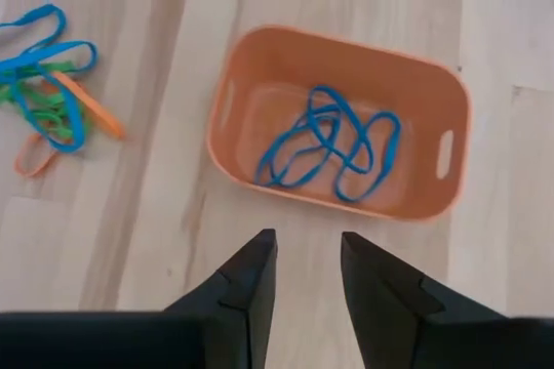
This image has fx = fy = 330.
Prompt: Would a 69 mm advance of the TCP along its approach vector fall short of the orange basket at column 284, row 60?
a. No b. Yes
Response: b

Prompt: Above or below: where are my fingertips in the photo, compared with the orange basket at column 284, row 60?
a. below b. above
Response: a

